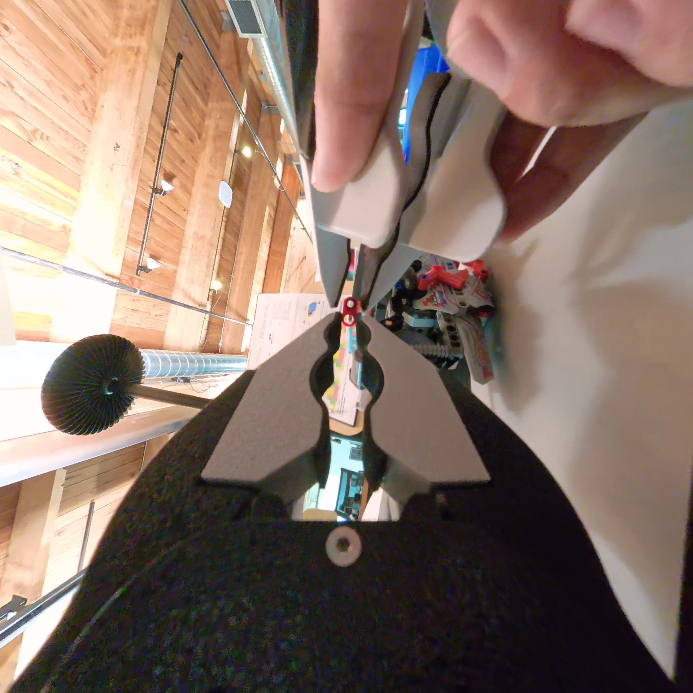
Give the depth of the spot at (120, 183) relative to the camera.
A. 4938 millimeters B. 2393 millimeters
B
Pick the nearer of the spot at (680, 292) and the spot at (154, 268).
A. the spot at (680, 292) B. the spot at (154, 268)
A
ok so the spot at (475, 99) and the spot at (402, 4), which one is further away from the camera in this shot
A. the spot at (402, 4) B. the spot at (475, 99)
B
Pick the farther one: the spot at (566, 430) or the spot at (418, 40).
A. the spot at (418, 40) B. the spot at (566, 430)
B
